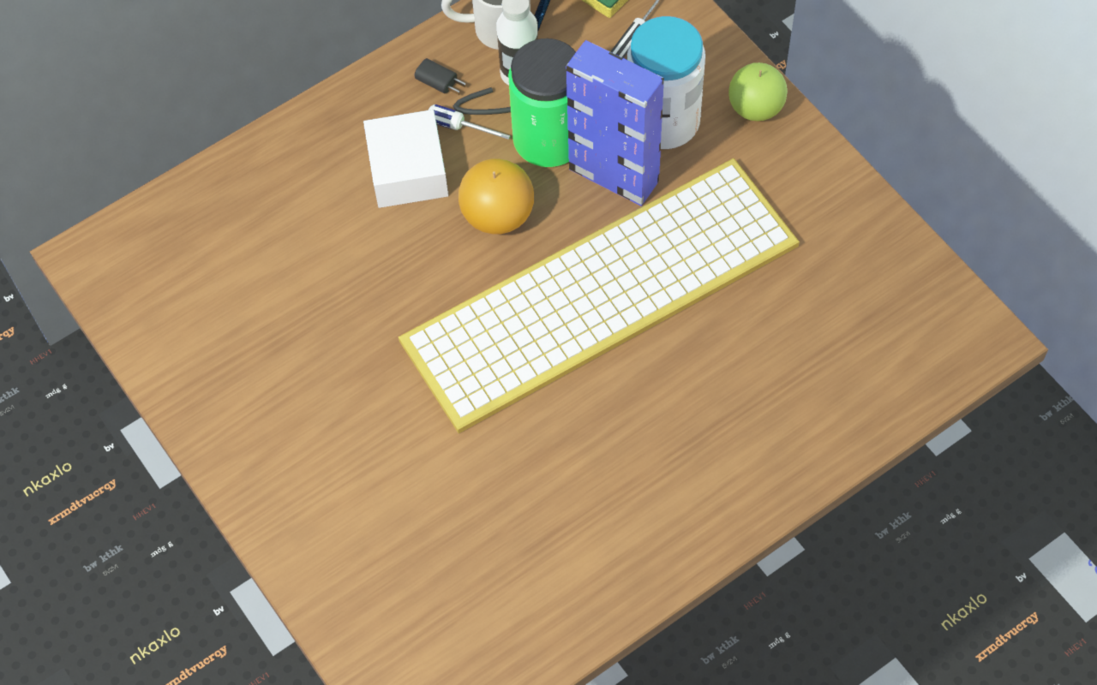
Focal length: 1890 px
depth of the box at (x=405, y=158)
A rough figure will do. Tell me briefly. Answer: Approximately 2.1 m.
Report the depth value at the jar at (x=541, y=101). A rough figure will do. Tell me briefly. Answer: Somewhere near 2.0 m.
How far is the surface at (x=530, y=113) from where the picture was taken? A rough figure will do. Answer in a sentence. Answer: The surface at (x=530, y=113) sits about 2.1 m away.
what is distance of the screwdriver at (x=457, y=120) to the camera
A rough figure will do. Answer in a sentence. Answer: Its depth is about 2.2 m.
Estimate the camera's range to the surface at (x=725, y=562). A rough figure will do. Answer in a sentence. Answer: It's about 1.9 m away.
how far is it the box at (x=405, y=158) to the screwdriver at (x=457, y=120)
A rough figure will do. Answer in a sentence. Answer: I get 0.1 m.
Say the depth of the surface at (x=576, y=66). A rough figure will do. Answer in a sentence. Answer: That's 2.0 m.
